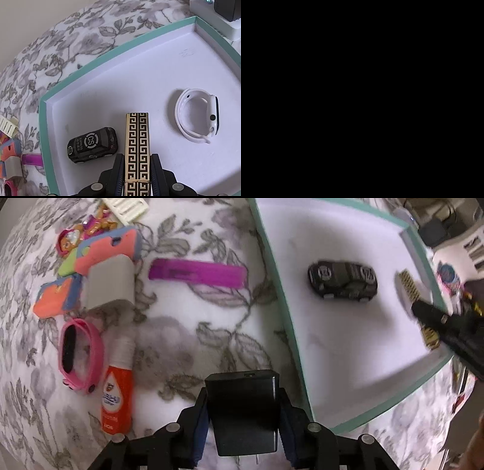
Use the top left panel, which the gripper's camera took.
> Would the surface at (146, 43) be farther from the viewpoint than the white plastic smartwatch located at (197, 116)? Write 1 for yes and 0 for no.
1
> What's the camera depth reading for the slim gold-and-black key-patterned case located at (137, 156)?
11.3 centimetres
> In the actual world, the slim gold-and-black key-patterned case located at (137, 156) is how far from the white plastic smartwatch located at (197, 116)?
9.4 centimetres
